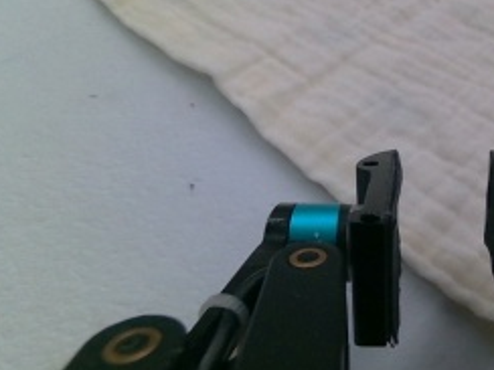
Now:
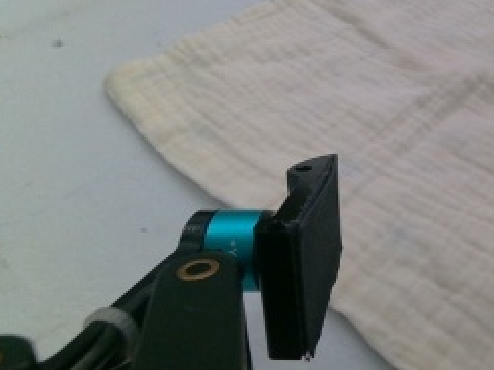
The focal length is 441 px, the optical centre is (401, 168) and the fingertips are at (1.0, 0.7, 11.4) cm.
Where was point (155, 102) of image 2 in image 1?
out of view
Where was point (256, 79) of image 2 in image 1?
out of view
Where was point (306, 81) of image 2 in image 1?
out of view
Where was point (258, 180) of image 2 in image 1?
[230, 44]
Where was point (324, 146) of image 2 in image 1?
[311, 12]
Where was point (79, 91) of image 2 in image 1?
out of view
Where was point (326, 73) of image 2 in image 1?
out of view
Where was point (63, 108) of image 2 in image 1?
out of view
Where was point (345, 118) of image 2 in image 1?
out of view
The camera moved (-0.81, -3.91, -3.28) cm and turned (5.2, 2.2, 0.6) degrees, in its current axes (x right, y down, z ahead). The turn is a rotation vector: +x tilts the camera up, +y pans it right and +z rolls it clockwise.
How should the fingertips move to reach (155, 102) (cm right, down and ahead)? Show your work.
In image 1: out of view, so can't triangulate
Depth by eye ≈ 24.0 cm
Right of the camera = (x − centre x) × depth ÷ focal length = (155 − 401) × 24.0 ÷ 441 = -13.4 cm
Down from the camera = (y − centre y) × depth ÷ focal length = (102 − 168) × 24.0 ÷ 441 = -3.6 cm
From the fingertips = (right, down, depth) − fingertips = (-13.4, -3.6, 24.0) − (1.0, 0.7, 11.4) = (-14.4, -4.3, 12.6) cm
Between the fingers? no
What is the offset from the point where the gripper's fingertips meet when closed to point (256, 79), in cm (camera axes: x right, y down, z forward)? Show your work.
In image 1: out of view, so can't triangulate
Depth by eye ≈ 25.7 cm
Right of the camera = (x − centre x) × depth ÷ focal length = (256 − 401) × 25.7 ÷ 441 = -8.5 cm
Down from the camera = (y − centre y) × depth ÷ focal length = (79 − 168) × 25.7 ÷ 441 = -5.2 cm
From the fingertips = (right, down, depth) − fingertips = (-8.5, -5.2, 25.7) − (1.0, 0.7, 11.4) = (-9.5, -5.9, 14.3) cm
Between the fingers? no
